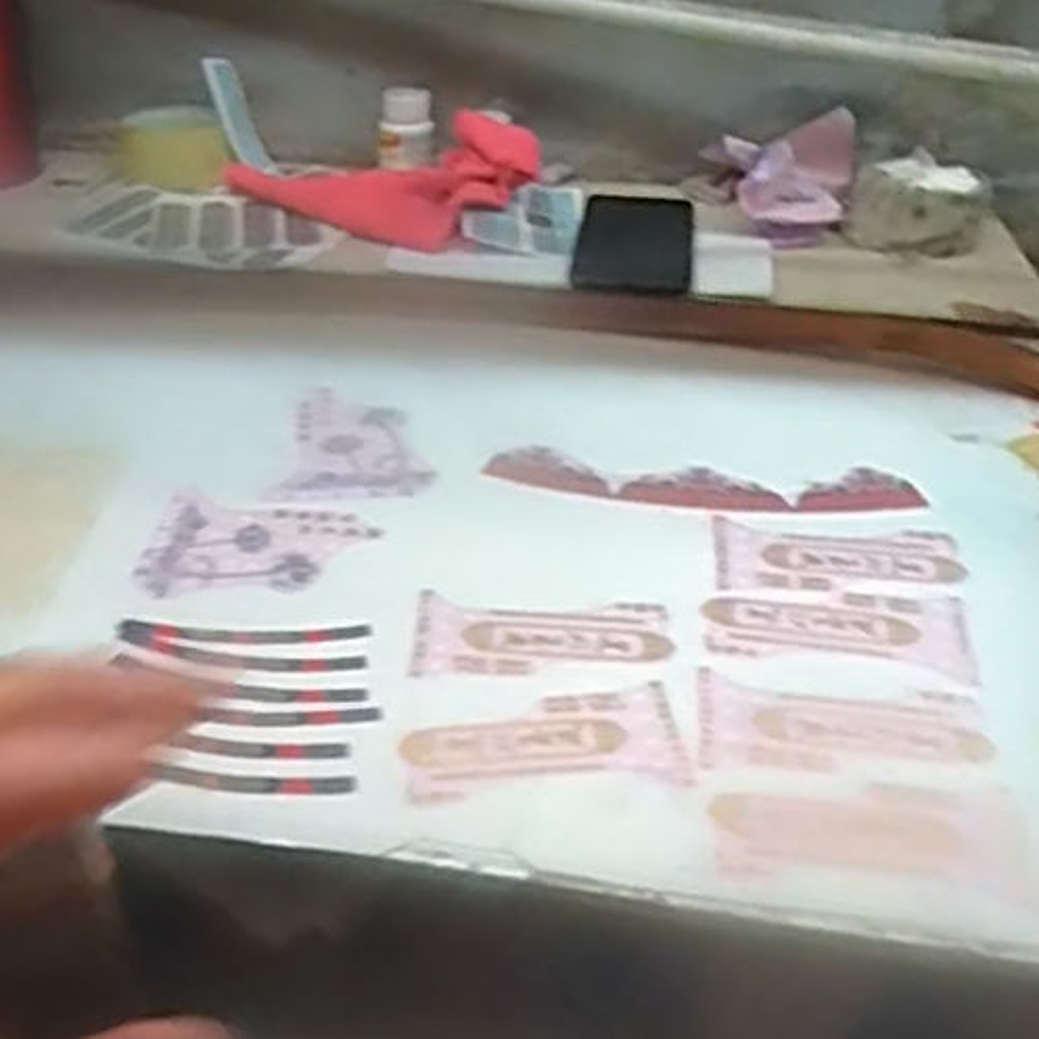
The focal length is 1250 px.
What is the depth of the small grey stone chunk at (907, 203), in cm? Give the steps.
Opposite edges: (848, 204), (990, 204)
Physical size ≈ 9.5 cm
Apparent size = 990 − 848 = 142 px
Distance = focal length × physical size / apparent size = 1250 × 9.5 / 142 = 83.6 cm
